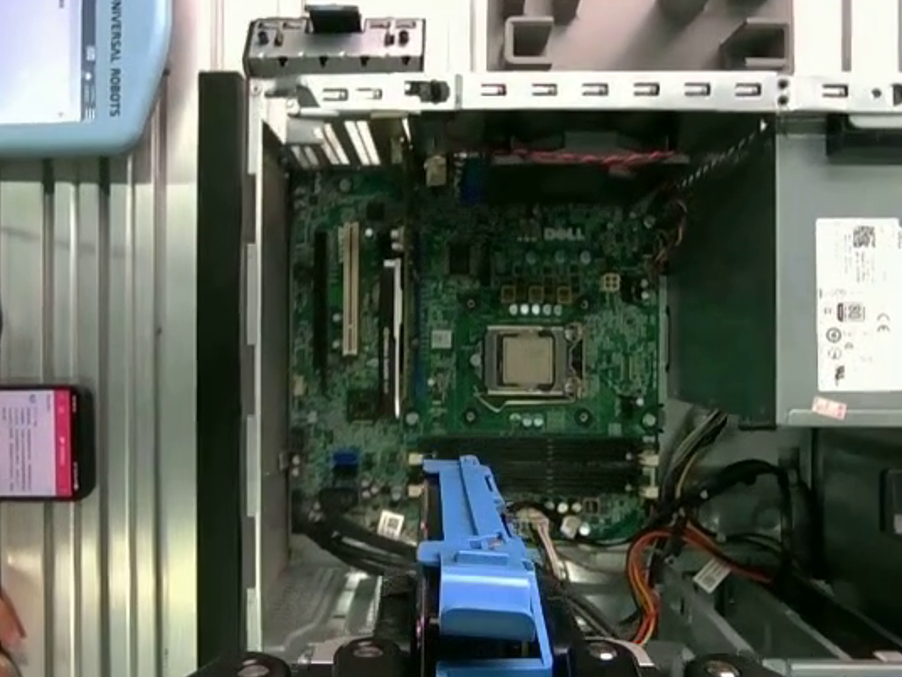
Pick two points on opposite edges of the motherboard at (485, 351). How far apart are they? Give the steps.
Actual size ≈ 24.4 cm
Endpoints: (291, 351), (660, 351)
Size in pixels = 660 - 291 = 369 px
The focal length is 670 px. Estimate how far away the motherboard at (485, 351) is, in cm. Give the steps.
Distance = focal length * actual size / size in pixels = 670 * 24.4 / 369 = 44.3 cm
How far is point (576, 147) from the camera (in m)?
0.297
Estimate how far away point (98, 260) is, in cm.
46.3
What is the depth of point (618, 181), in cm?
33.2
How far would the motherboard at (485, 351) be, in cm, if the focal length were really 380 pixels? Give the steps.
Distance = focal length * actual size / size in pixels = 380 * 24.4 / 369 = 25.1 cm
